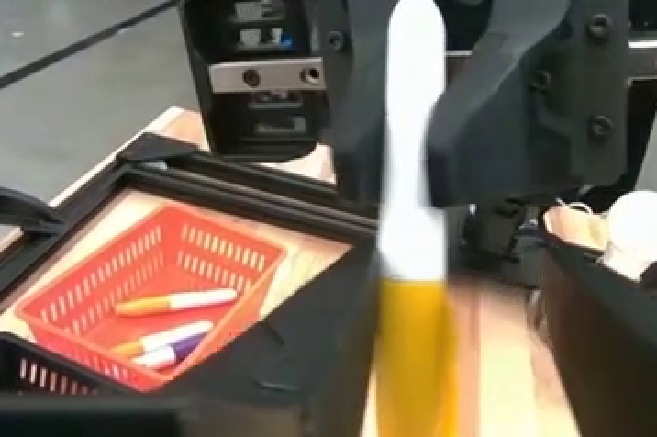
Is the orange basket @ (x=180, y=252) over to the left of my hand?
(A) Yes
(B) No
Answer:
A
which way does the orange basket @ (x=180, y=252) need to move to get to the marker @ (x=417, y=333)? left or right?
(A) right
(B) left
Answer:
A
Taking the orange basket @ (x=180, y=252) as the reference, is the marker @ (x=417, y=333) closer or farther from the camera's point of view?
(A) closer
(B) farther
Answer:
A
